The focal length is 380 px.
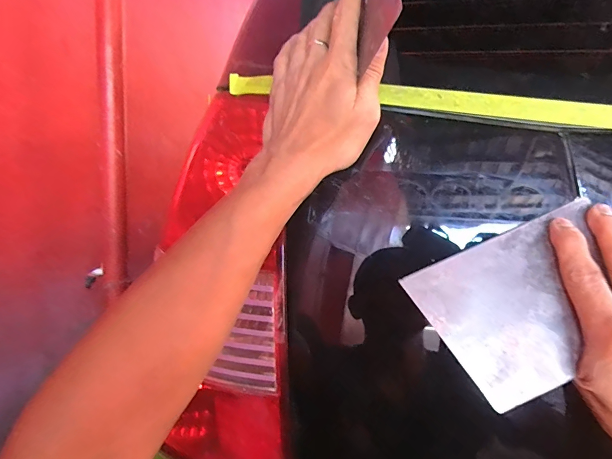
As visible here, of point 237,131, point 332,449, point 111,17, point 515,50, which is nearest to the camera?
point 515,50

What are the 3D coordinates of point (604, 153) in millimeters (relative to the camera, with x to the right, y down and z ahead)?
(215, -55, 262)

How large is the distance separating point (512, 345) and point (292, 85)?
0.799 feet

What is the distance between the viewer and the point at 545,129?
0.898 ft

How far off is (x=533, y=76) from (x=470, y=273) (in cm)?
16.4

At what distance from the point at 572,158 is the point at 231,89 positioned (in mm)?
299

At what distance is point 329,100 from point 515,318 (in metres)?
0.198

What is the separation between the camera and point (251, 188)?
26.8cm

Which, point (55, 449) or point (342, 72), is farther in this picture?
point (342, 72)

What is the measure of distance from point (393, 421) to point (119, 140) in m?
1.170

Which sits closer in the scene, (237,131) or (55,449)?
(55,449)

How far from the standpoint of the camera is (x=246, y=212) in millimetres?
259

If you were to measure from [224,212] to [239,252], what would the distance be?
2.9cm

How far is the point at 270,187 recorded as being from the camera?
0.268 metres

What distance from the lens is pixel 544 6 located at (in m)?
0.301

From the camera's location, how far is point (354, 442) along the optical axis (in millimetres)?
522

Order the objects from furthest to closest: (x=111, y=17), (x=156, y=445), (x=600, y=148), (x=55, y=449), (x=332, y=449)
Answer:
(x=111, y=17) > (x=332, y=449) > (x=600, y=148) > (x=156, y=445) > (x=55, y=449)

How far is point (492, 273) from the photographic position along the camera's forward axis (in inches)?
10.08

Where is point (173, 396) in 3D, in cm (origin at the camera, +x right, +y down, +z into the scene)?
(-8.0, 10.2, 24.0)

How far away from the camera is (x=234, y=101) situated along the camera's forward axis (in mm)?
391

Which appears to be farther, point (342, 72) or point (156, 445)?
point (342, 72)

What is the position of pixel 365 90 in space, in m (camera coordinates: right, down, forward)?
(0.044, -0.104, 0.282)

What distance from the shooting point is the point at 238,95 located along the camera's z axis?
0.382 m
